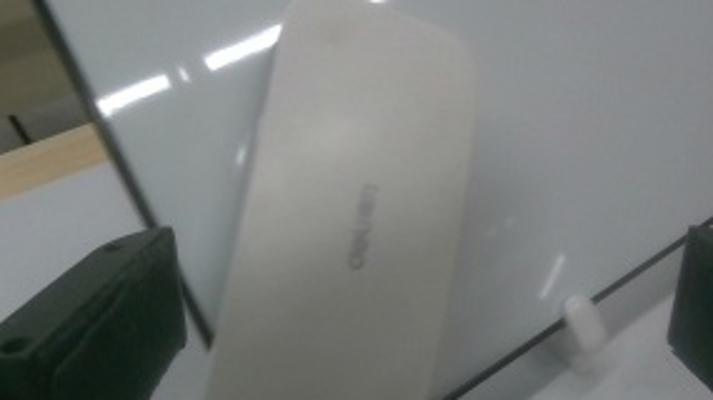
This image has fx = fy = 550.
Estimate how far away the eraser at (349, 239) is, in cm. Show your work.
Real size ≈ 6.1 cm
Edge pixels: (243, 217), (453, 262)
Apparent size = √((453 − 243)² + (262 − 217)²) = 215 px
Depth = focal length × real size / apparent size = 550 × 6.1 / 215 = 15.6 cm
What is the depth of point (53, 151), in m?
0.402
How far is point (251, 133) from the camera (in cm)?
16.2
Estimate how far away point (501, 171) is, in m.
0.193
